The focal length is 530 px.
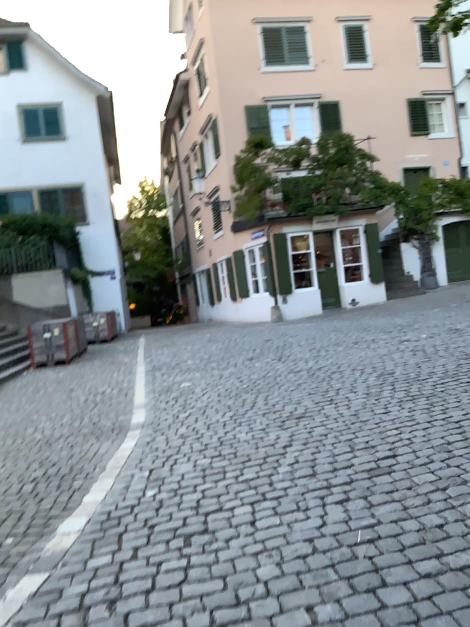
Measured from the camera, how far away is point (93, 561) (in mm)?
2771

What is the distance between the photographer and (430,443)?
3.74m

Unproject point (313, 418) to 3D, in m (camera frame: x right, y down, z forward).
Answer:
(0.71, 1.00, 4.68)

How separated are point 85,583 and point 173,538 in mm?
522

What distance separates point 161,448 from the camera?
4496 millimetres

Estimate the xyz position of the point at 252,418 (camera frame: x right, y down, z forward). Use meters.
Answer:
(0.17, 1.05, 4.95)

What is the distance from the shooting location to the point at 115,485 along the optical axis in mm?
3838

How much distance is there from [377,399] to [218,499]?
86.7 inches

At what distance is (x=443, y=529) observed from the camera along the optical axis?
2.63 meters

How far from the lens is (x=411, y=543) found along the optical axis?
2527mm

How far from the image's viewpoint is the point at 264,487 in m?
3.41

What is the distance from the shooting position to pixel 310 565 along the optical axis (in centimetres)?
244

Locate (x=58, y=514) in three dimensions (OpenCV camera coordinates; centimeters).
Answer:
(-115, 137, 346)

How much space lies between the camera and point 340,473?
3.47m
